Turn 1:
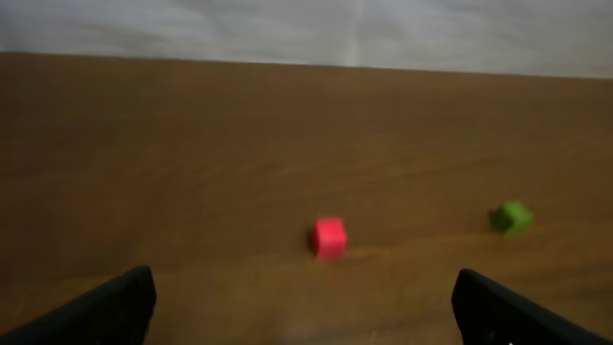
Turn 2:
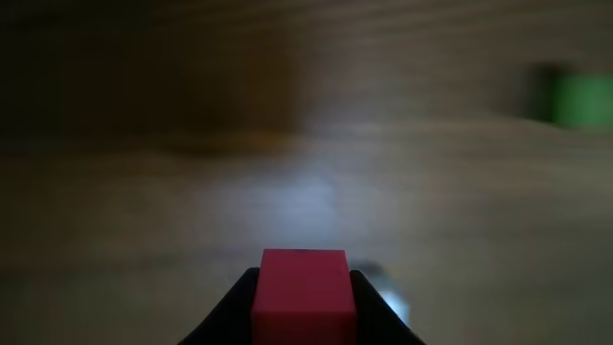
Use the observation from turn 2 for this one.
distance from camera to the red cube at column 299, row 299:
3.0 in
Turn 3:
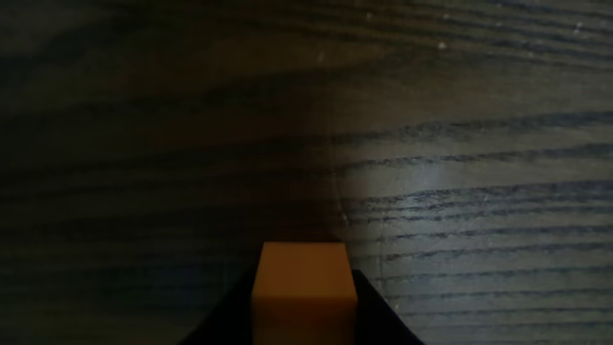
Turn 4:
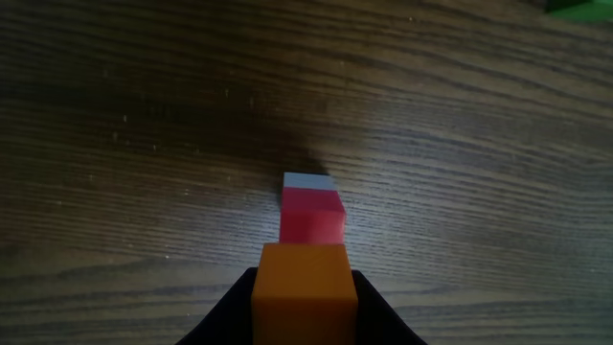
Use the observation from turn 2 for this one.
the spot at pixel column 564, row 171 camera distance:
8.0 in
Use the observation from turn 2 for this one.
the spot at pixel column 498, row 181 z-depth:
7.9 in
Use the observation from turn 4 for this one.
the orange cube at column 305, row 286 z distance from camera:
3.1 in
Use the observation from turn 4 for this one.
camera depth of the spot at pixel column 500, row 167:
6.8 in
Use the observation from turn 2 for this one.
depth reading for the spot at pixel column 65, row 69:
6.1 in
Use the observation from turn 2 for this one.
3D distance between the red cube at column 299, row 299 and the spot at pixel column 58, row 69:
6.6 in
